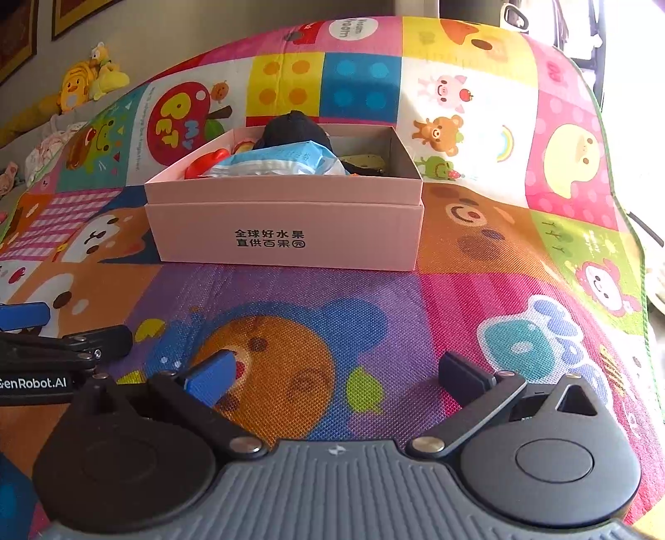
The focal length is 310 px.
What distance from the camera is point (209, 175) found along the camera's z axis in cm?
18.6

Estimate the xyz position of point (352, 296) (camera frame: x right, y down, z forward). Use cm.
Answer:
(0.9, 1.0, 19.6)

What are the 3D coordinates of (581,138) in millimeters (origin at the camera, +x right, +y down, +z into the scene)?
(371, -217, 323)

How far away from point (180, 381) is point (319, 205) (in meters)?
0.132

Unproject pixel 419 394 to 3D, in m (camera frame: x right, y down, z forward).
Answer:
(0.040, 0.055, 0.139)

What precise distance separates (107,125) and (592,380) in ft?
2.212

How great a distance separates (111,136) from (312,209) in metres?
0.442

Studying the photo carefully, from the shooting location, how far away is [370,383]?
0.146 metres

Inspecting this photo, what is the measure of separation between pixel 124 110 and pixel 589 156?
0.751m

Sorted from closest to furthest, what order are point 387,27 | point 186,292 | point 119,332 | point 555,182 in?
point 119,332, point 186,292, point 387,27, point 555,182

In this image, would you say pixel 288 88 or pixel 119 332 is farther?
pixel 288 88

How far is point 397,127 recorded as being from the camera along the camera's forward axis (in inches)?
14.02

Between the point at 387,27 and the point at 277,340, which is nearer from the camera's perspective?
the point at 277,340

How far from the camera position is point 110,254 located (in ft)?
0.784

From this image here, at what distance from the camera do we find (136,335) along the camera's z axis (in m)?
0.165

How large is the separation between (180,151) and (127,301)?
0.924ft

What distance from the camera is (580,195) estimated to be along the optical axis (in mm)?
363

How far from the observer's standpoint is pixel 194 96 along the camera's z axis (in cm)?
34.9

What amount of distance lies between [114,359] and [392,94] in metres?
0.395

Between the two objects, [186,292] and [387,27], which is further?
[387,27]

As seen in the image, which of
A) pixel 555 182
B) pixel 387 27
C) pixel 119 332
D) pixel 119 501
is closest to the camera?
pixel 119 501

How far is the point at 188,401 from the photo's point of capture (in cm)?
6.9

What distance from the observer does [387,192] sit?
17.9cm
